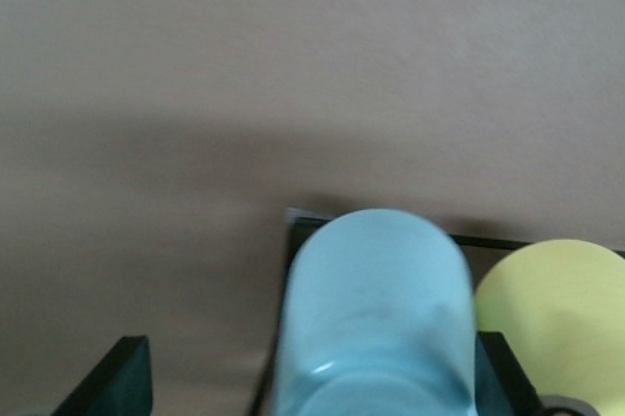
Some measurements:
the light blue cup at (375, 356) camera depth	15.2cm
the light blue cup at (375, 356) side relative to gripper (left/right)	Right
